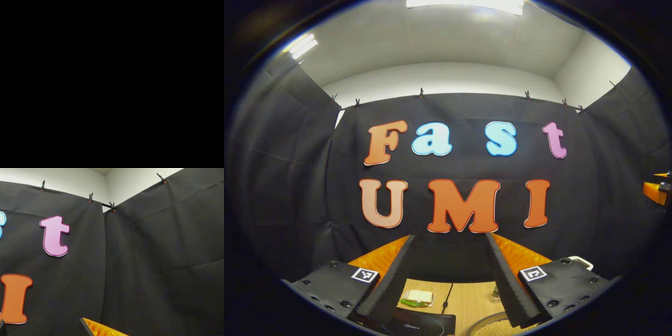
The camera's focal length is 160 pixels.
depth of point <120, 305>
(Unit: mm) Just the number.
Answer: 808
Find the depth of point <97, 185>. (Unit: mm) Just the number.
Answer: 2485
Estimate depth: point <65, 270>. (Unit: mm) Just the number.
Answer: 773
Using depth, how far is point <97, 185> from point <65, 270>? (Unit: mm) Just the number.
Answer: 2229
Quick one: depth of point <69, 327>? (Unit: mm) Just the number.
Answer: 711
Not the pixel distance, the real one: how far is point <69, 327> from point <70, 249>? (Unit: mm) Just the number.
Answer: 492
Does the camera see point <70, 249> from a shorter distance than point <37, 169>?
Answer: yes
